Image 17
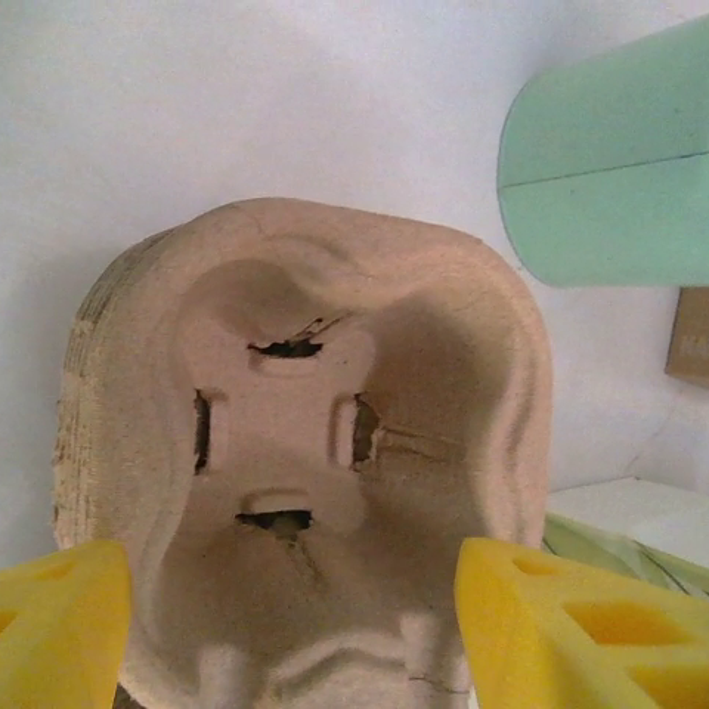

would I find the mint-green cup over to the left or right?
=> right
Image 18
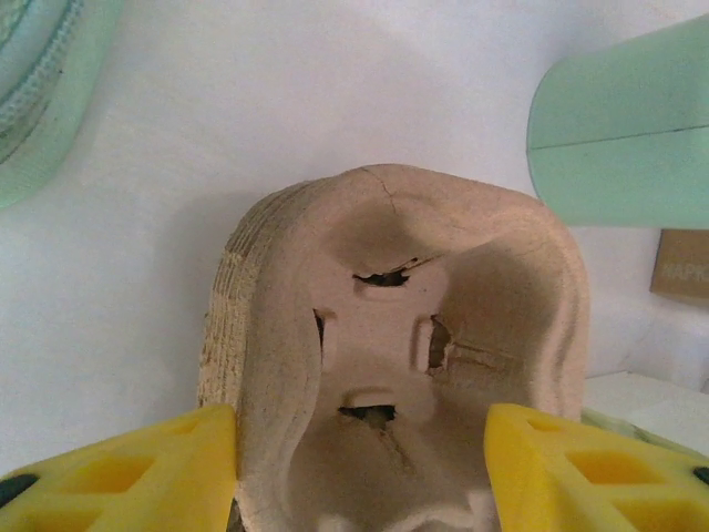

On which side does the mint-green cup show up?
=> right
